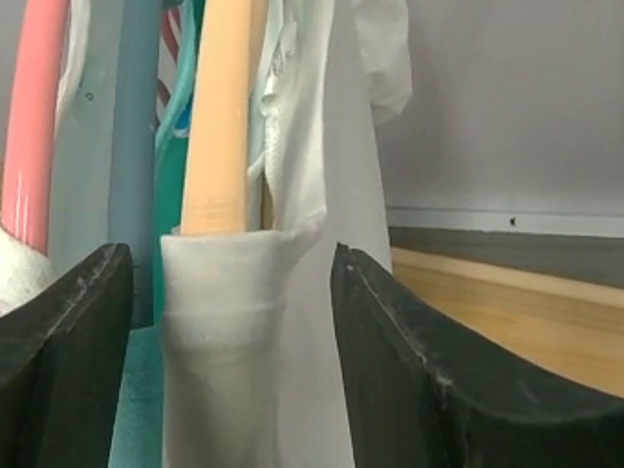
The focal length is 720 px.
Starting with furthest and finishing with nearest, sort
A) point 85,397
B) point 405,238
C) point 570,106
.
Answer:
1. point 405,238
2. point 570,106
3. point 85,397

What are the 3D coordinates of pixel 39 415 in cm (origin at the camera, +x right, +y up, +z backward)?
(-3.1, -2.1, -8.2)

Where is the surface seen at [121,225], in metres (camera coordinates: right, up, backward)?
(-0.040, 0.002, -0.149)

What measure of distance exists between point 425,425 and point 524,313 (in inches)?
22.35

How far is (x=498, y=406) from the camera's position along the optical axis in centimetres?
6.9

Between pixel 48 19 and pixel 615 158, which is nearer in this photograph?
pixel 48 19

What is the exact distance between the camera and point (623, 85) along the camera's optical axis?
1.769 ft

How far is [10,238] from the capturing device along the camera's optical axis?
14.9cm

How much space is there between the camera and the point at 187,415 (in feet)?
0.45

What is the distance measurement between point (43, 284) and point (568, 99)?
0.49 meters

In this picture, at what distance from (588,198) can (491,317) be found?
0.15 metres

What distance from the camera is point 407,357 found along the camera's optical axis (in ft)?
0.29

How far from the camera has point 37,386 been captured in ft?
0.27

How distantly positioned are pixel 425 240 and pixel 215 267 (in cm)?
57.4

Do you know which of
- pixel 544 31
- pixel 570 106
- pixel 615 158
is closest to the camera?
pixel 544 31

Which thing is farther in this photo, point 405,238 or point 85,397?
point 405,238

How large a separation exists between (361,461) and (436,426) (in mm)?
49

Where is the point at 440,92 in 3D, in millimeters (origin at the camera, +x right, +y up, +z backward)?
(100, 112, -570)

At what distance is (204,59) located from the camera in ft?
0.51

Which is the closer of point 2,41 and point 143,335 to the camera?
point 143,335

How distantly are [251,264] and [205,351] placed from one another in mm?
19

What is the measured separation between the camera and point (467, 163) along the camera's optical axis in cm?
64.4

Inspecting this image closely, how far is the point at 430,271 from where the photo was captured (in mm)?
616
